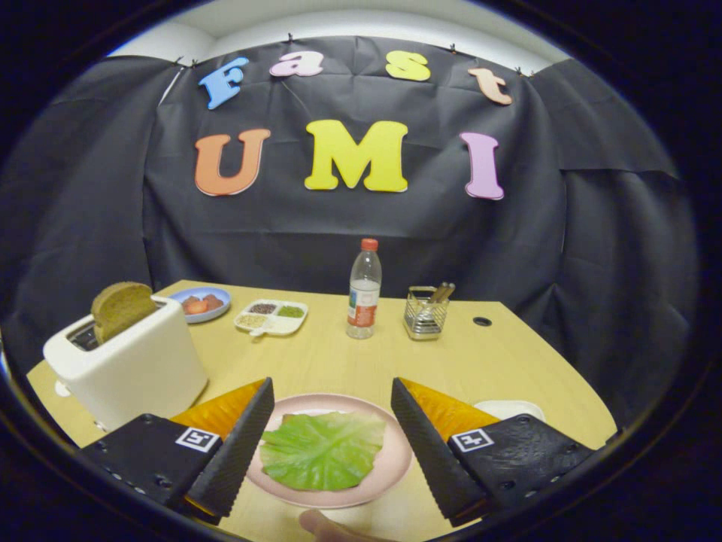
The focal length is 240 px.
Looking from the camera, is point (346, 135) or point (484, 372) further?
point (346, 135)

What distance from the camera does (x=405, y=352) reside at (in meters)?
0.467

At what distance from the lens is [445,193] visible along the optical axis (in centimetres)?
79.2

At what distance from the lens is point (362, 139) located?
745mm

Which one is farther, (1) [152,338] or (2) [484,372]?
(2) [484,372]

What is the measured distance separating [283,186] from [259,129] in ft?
1.016

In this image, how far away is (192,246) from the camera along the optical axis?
0.778 m

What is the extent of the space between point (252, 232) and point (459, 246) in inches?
29.98

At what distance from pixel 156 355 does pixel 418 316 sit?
1.597 feet

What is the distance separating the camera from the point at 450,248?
33.54 inches

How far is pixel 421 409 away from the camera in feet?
0.327

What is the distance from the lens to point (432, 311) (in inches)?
19.70

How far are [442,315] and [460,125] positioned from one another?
0.824 meters

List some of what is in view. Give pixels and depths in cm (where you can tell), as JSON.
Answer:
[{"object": "clear bottle", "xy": [363, 289]}, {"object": "wire holder", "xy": [426, 312]}, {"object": "white tray", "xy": [509, 409], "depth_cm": 25.7}, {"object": "pink plate", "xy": [391, 467]}, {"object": "blue dish", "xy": [212, 315], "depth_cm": 50.1}, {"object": "pale wooden bench", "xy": [321, 361], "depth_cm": 41.5}]

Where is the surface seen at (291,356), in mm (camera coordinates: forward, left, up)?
(421, 130, -187)

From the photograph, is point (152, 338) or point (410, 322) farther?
point (410, 322)

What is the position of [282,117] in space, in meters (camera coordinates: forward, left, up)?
(0.704, 0.282, 0.674)

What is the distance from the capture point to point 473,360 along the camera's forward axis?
0.434 meters
